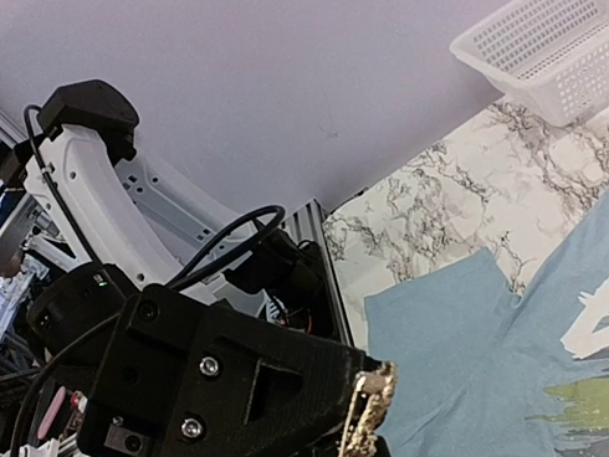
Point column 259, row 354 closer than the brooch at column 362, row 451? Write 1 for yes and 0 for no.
0

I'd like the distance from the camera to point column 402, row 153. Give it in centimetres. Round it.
75 cm

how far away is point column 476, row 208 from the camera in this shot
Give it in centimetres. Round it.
51 cm

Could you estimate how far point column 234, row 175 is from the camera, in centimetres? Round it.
73 cm

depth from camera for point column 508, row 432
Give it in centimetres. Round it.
31 cm

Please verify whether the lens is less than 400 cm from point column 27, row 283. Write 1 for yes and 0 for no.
1

